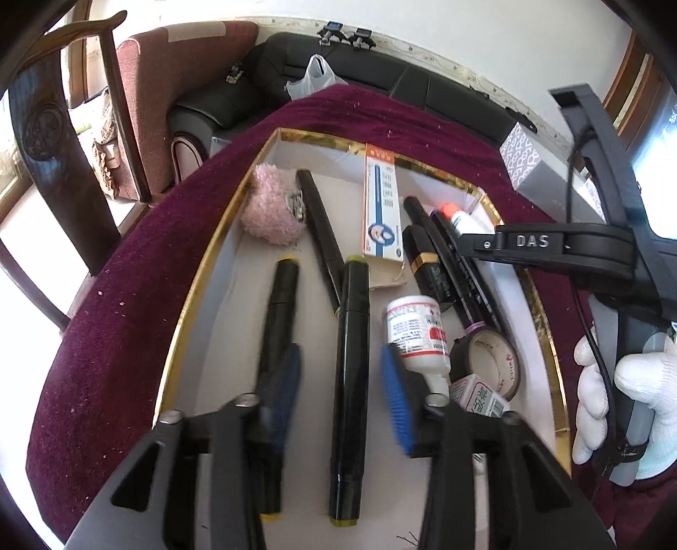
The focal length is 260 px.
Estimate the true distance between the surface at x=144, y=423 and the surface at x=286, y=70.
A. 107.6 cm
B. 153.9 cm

B

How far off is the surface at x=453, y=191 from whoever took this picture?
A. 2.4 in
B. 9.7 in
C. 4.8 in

B

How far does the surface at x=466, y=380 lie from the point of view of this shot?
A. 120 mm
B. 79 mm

A

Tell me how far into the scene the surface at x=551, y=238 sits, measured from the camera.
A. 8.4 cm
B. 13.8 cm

A

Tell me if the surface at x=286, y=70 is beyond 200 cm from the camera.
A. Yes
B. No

B

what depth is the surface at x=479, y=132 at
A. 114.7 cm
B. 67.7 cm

A

